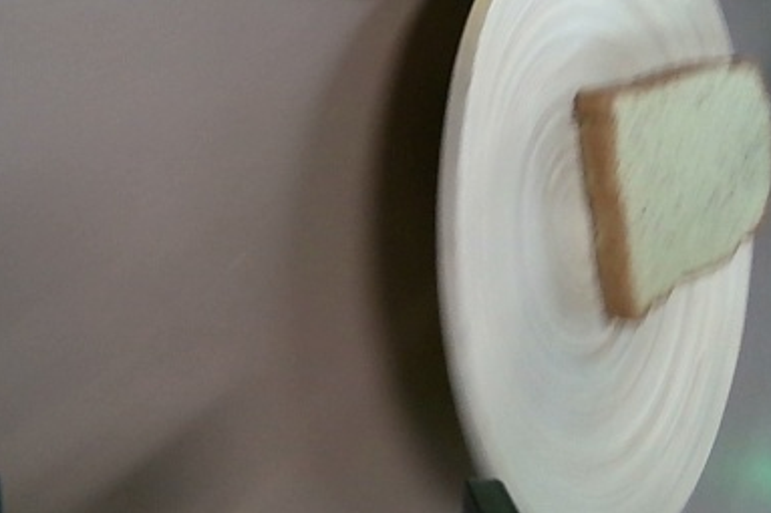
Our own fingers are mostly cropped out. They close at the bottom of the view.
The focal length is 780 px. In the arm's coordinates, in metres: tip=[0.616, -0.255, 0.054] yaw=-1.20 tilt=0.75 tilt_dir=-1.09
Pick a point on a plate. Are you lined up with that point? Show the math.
Plate: pixel (588, 411)
Going straight down, the gripper lands at: (101, 435)
Gap right in the picture ≈ 0.233 m
Gap up in the picture ≈ -0.038 m (measured parallel to the ground, though from here the point appears above the landing spot)
Picture right, in the arm's axes = (cos(yaw), sin(yaw)) = (cos(-1.20), sin(-1.20)) = (0.362, -0.932)
Picture up, in the arm's axes = (-sin(yaw), cos(yaw)) = (0.932, 0.362)
Move = gap right × picture right + gap up × picture up = 0.233 × (0.362, -0.932) + (-0.038) × (0.932, 0.362) = (0.049, -0.231) m
Target = tip + move = (0.616, -0.255) + (0.049, -0.231) = (0.665, -0.486) m
Length of the move = √(0.049² + (-0.231)²) = 0.236 m
Lined up (within 0.02 m)? 0.236 ≥ 0.02, so no
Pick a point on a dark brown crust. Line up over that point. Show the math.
Dark brown crust: pixel (592, 105)
Going straight down, the gripper lands at: (101, 435)
Gap right in the picture ≈ 0.235 m
Gap up in the picture ≈ 0.100 m
Picture right, in the arm's axes = (cos(yaw), sin(yaw)) = (cos(-1.20), sin(-1.20)) = (0.362, -0.932)
Picture up, in the arm's axes = (-sin(yaw), cos(yaw)) = (0.932, 0.362)
Move = gap right × picture right + gap up × picture up = 0.235 × (0.362, -0.932) + 0.100 × (0.932, 0.362) = (0.178, -0.183) m
Target = tip + move = (0.616, -0.255) + (0.178, -0.183) = (0.794, -0.438) m
Length of the move = √(0.178² + (-0.183)²) = 0.255 m
Lined up before the move (within 0.02 m)? 0.255 ≥ 0.02, so no
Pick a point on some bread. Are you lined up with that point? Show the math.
Bread: pixel (673, 141)
Going straight down, the gripper lands at: (101, 435)
Gap right in the picture ≈ 0.297 m
Gap up in the picture ≈ 0.084 m
Picture right, in the arm's axes = (cos(yaw), sin(yaw)) = (cos(-1.20), sin(-1.20)) = (0.362, -0.932)
Picture up, in the arm's axes = (-sin(yaw), cos(yaw)) = (0.932, 0.362)
Move = gap right × picture right + gap up × picture up = 0.297 × (0.362, -0.932) + 0.084 × (0.932, 0.362) = (0.186, -0.246) m
Target = tip + move = (0.616, -0.255) + (0.186, -0.246) = (0.802, -0.501) m
Length of the move = √(0.186² + (-0.246)²) = 0.308 m
Lined up (within 0.02 m)? 0.308 ≥ 0.02, so no
